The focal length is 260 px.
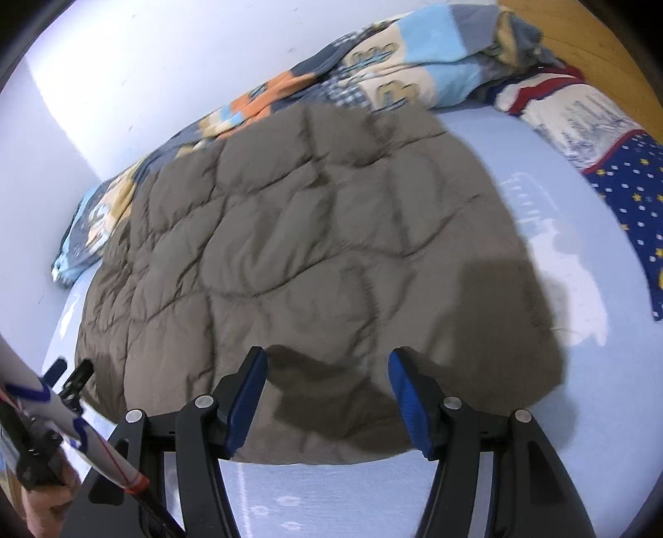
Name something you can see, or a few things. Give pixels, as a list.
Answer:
- wooden headboard [580, 37]
- white striped sleeve [37, 397]
- jacket [331, 248]
- star-printed pillow [622, 174]

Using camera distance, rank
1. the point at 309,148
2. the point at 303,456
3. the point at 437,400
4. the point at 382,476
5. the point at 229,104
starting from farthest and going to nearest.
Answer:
the point at 229,104 > the point at 309,148 > the point at 382,476 > the point at 303,456 > the point at 437,400

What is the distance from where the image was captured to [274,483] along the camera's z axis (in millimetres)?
156

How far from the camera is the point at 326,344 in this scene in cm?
14.3

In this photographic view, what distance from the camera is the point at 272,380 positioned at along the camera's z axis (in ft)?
0.459

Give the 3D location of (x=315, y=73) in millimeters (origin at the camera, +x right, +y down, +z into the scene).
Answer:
(-24, -454, 405)

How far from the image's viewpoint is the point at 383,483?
0.137m

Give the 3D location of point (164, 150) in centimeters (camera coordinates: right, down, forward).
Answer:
(-38.3, -31.7, 45.0)

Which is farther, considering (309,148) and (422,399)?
(309,148)

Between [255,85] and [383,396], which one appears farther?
[255,85]

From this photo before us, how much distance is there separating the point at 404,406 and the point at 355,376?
0.047 metres

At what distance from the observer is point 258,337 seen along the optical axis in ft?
0.509

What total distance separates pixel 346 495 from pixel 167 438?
0.148 m

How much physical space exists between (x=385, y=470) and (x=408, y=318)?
0.113 m

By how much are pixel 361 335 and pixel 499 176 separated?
26.9 cm

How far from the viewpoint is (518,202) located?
20.8 centimetres

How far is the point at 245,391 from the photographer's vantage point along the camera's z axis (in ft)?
0.278

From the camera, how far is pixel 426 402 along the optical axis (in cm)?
7.5
